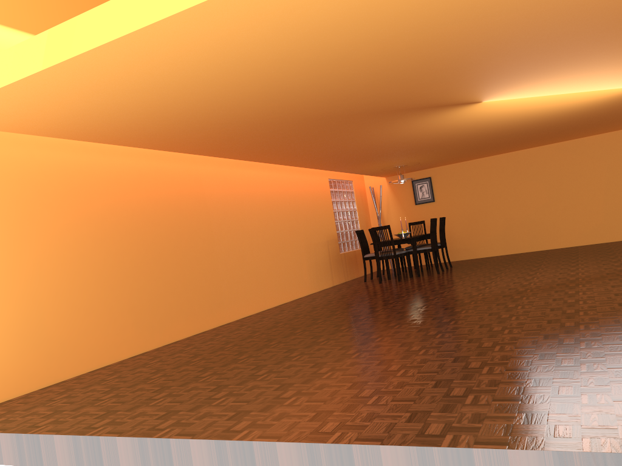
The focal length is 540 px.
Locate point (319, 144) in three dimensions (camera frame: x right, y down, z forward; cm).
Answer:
(9, -91, 554)

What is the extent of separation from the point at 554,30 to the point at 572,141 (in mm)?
6286

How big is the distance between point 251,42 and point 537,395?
1993 mm

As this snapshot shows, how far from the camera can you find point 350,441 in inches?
76.2

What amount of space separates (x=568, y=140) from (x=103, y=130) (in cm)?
751

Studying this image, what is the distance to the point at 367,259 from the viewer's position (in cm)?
820

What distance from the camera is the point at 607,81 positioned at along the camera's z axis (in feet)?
15.4

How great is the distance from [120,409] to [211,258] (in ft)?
9.62

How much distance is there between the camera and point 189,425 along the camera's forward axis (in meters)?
2.42

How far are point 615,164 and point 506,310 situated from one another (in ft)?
18.9

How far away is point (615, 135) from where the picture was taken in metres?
8.42

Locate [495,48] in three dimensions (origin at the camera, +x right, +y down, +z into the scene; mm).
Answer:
(1110, -1114, 3243)

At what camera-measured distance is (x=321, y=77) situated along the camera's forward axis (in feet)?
10.8

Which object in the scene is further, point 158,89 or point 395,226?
point 395,226

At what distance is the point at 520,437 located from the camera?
175 centimetres

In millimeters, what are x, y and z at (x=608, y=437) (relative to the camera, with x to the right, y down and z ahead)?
(909, 625, 1643)

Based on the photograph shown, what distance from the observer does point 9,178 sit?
3826 millimetres

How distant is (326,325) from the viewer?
464cm

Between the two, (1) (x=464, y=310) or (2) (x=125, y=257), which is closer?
(1) (x=464, y=310)

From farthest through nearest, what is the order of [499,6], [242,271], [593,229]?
[593,229]
[242,271]
[499,6]

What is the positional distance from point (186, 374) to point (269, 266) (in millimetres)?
3304

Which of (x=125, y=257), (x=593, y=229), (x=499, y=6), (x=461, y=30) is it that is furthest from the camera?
(x=593, y=229)

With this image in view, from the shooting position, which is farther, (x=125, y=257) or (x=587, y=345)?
(x=125, y=257)
